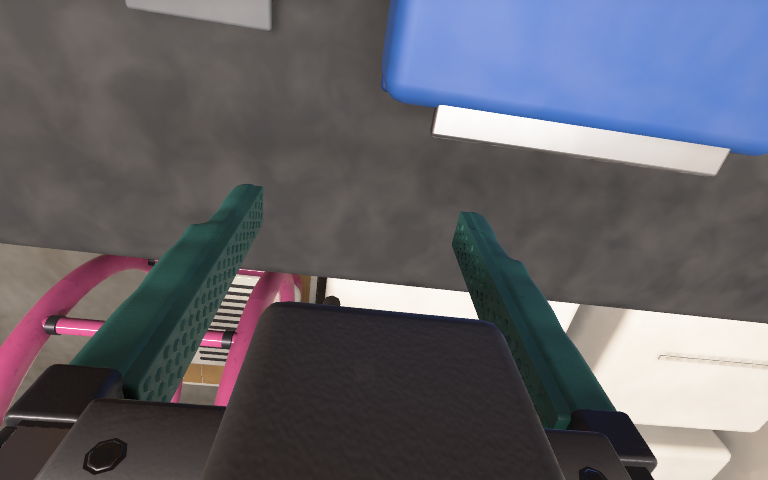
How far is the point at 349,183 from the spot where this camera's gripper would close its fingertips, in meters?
0.19

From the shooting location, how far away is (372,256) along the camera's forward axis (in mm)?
388

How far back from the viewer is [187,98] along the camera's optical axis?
312 millimetres

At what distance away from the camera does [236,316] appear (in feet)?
4.03

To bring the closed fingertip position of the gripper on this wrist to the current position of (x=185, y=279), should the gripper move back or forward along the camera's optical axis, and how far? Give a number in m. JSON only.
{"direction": "back", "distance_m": 0.068}

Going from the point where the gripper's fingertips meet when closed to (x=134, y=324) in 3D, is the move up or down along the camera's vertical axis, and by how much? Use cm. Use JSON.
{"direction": "down", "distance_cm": 2.8}

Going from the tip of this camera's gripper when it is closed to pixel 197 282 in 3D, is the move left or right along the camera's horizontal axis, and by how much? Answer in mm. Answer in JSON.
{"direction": "left", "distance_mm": 38}

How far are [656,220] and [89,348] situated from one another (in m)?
0.44

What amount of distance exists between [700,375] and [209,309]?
1.39 m

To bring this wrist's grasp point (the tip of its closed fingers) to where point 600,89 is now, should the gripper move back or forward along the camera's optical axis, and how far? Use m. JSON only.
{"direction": "forward", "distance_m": 0.045}

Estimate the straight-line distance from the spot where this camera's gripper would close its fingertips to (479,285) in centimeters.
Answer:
5.9

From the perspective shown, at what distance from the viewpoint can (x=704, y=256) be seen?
0.40 metres

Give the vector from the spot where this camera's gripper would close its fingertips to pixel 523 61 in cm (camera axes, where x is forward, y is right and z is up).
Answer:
(3.7, 8.1, 8.2)

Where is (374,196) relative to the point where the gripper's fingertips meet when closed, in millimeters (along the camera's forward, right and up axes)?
(189, 1, 29)

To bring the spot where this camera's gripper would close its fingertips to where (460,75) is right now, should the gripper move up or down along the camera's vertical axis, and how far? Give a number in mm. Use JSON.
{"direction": "up", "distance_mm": 76}

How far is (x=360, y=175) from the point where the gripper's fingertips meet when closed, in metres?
0.19

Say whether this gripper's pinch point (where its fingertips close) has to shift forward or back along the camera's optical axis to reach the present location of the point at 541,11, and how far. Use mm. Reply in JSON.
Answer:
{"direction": "forward", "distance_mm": 26}

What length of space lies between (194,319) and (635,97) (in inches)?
9.35

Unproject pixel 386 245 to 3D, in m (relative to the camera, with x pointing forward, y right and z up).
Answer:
(0.383, 0.002, -0.005)

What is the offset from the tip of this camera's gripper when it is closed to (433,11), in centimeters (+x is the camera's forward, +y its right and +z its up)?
(2.4, 3.3, 10.0)
